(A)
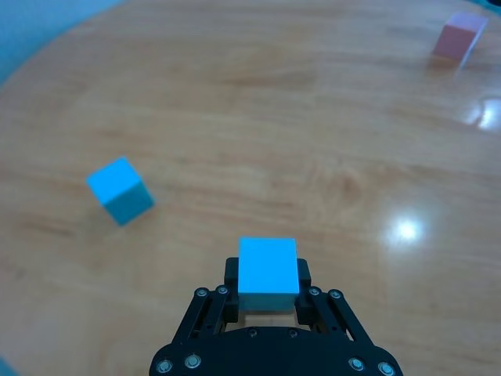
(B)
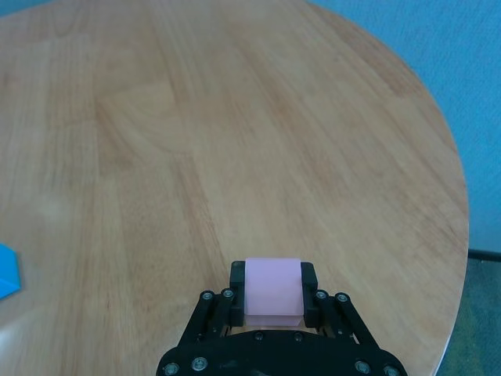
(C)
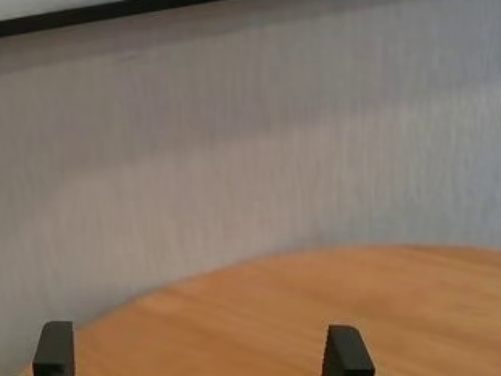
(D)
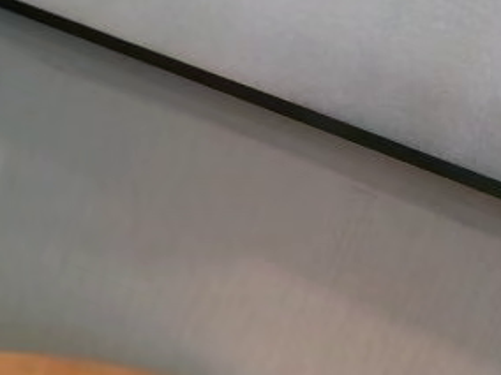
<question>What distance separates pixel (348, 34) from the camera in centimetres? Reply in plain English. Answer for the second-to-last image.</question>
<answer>Pixel (348, 34) has a depth from the camera of 56.9 cm.</answer>
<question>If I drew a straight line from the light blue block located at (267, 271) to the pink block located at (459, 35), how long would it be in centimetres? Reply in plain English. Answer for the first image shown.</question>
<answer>The 3D distance between the light blue block located at (267, 271) and the pink block located at (459, 35) comes to 31.4 cm.</answer>
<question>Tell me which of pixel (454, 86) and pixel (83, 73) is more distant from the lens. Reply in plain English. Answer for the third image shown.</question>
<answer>As for pixel (454, 86) and pixel (83, 73), the farther away is pixel (454, 86).</answer>
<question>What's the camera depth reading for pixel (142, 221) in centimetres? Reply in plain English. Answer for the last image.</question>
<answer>The camera depth at pixel (142, 221) is 62.1 cm.</answer>
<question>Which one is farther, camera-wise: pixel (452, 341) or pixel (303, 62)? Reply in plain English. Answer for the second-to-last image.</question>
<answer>Seen from the camera, of pixel (452, 341) and pixel (303, 62) the further one is pixel (303, 62).</answer>
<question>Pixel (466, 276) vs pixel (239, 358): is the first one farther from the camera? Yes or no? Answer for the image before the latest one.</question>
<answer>yes</answer>
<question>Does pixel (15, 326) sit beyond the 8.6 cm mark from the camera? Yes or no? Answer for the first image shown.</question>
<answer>yes</answer>
